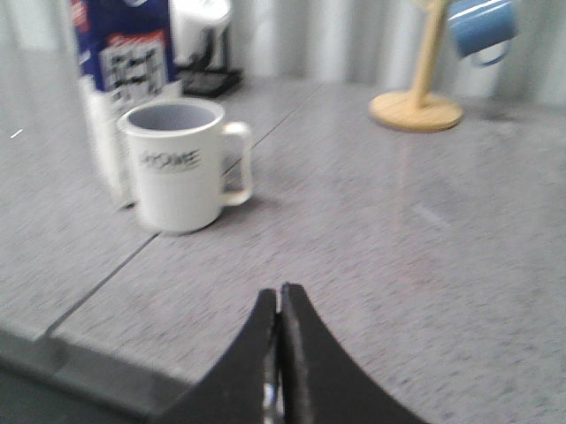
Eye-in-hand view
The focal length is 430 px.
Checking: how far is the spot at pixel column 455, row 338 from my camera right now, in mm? 288 mm.
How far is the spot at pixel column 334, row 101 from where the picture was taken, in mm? 697 mm.
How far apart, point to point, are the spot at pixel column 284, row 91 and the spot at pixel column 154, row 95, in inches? 14.5 in.
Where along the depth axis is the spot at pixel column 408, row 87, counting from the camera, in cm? 75.3 cm.
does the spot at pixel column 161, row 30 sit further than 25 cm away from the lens Yes.
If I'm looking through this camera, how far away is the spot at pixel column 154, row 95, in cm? 40.4 cm.
